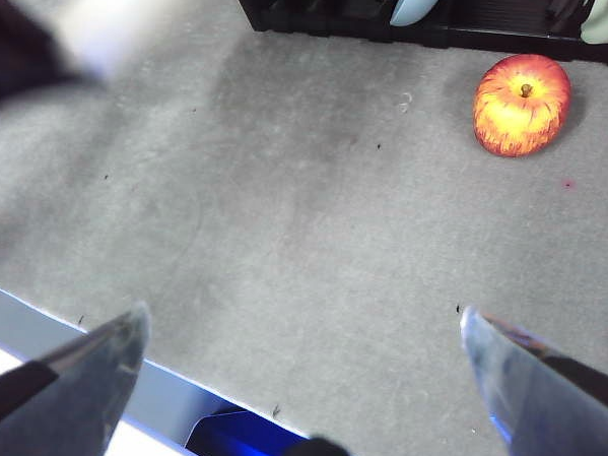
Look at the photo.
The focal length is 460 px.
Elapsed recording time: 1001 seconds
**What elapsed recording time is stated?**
1001 seconds

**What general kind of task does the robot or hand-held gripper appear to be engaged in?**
Tabletop object manipulation

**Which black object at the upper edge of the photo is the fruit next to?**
A black rack or tray

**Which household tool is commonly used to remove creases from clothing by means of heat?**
An iron

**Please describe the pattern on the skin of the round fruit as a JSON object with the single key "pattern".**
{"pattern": "red streaks over yellow"}

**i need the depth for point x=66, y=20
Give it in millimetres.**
646 mm

